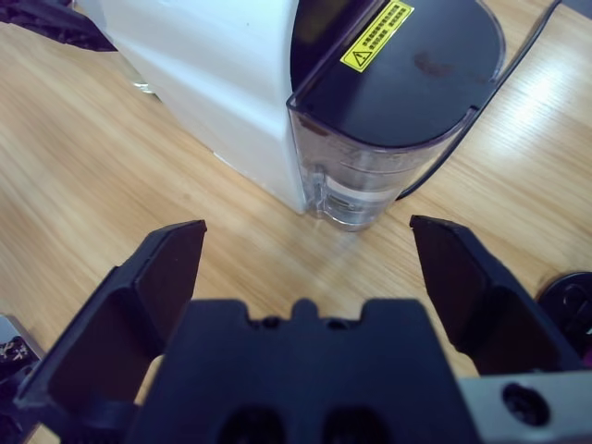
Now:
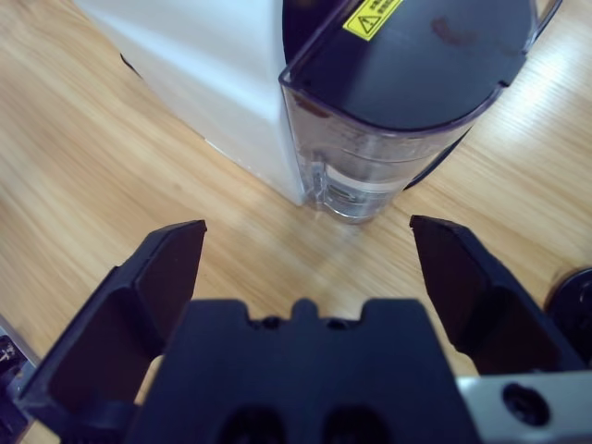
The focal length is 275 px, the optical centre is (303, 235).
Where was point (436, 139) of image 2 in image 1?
[418, 154]
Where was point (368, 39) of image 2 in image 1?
[361, 71]
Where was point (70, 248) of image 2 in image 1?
[84, 253]
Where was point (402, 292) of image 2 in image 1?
[400, 294]
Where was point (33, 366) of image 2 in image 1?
hidden
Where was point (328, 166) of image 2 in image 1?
[328, 178]
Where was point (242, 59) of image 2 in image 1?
[255, 87]
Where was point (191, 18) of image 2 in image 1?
[213, 52]
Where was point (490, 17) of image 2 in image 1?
[464, 51]
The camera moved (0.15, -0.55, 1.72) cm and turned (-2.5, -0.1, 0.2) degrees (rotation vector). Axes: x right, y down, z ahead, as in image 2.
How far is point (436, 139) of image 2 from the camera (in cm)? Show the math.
Same point in image 1: (418, 154)
Lens distortion: small
Without the rotation = (418, 154) rotated by (2.5, 0.1, -0.2) degrees = (420, 140)
Disparity in x = 420 - 436 = -16 px
Pixels from centre = 420 - 303 = 117 px
Depth = (focal length * move right - pixels from centre * move ahead) / disparity = (275 * 0.15 - 117 * 1.72) / (-16) = (41.25 - 201.24) / (-16) = -159.99 / (-16) = 10.0 cm
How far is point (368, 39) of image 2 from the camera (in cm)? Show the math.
Same point in image 1: (361, 71)
Lens distortion: small
Without the rotation = (361, 71) rotated by (2.5, 0.1, -0.2) degrees = (363, 54)
Disparity in y = 54 - 39 = 15 px
Pixels from centre = 54 - 235 = -181 px
Depth = (focal length * move down - pixels from centre * move ahead) / disparity = (275 * (-0.55) - (-181) * 1.72) / 15 = (-151.25 - (-311.32)) / 15 = 160.07 / 15 = 10.7 cm
